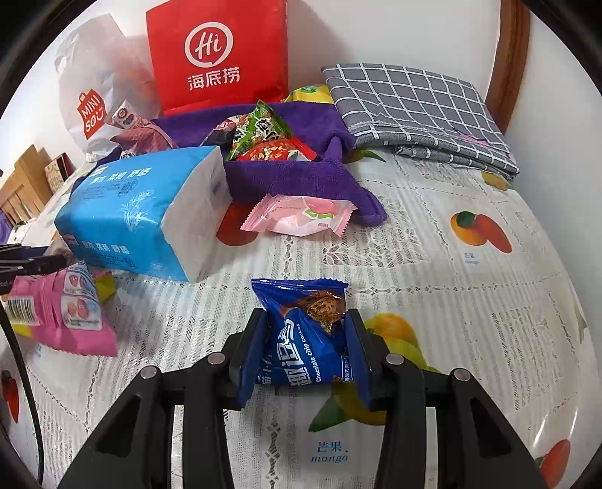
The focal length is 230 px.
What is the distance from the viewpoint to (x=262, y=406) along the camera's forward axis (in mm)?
95

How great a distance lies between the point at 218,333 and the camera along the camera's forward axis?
0.121m

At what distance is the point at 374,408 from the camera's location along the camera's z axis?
0.062m

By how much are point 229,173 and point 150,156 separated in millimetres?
71

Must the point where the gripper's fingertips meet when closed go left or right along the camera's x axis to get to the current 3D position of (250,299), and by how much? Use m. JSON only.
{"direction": "left", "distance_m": 0.035}

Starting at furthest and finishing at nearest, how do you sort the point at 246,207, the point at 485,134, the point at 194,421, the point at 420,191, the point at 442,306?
the point at 485,134, the point at 420,191, the point at 246,207, the point at 442,306, the point at 194,421

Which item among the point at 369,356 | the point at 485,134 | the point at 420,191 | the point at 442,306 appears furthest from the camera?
the point at 485,134

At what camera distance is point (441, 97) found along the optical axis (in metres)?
0.302

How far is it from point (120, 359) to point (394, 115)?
0.400 metres

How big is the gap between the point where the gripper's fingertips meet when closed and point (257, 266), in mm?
50

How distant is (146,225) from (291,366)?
0.342ft

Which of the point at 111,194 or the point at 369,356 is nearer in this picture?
the point at 369,356

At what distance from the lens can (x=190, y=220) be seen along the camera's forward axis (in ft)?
0.430

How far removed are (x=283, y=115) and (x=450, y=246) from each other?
0.950 ft

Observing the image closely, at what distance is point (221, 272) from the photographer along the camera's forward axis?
148 millimetres

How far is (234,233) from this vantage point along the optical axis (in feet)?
0.560

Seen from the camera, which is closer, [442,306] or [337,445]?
[337,445]

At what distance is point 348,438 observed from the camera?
0.084 meters

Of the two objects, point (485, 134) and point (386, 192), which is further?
point (485, 134)

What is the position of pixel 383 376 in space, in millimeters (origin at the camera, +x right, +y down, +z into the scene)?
(27, 42, 69)

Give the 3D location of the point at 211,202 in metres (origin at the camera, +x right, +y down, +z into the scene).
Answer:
(-0.069, -0.039, 0.156)

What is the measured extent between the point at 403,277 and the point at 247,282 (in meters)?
0.103

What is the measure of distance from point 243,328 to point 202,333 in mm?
25

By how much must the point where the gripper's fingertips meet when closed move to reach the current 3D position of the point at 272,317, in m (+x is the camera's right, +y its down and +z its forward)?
(-0.017, -0.006, -0.019)

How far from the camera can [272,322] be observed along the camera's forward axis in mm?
109

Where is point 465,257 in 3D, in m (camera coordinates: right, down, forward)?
(0.130, 0.002, 0.157)

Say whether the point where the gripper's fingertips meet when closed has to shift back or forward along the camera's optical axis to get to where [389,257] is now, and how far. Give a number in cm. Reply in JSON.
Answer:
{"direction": "forward", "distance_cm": 2.8}
